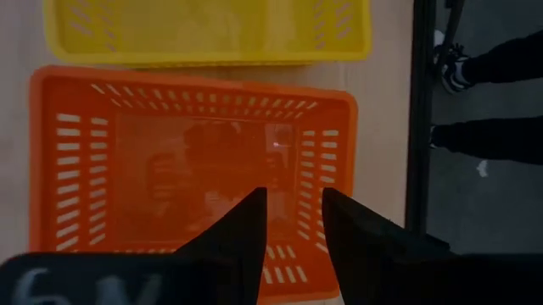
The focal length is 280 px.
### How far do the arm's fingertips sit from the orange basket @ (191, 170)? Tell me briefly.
9.9 centimetres from the fingertips.

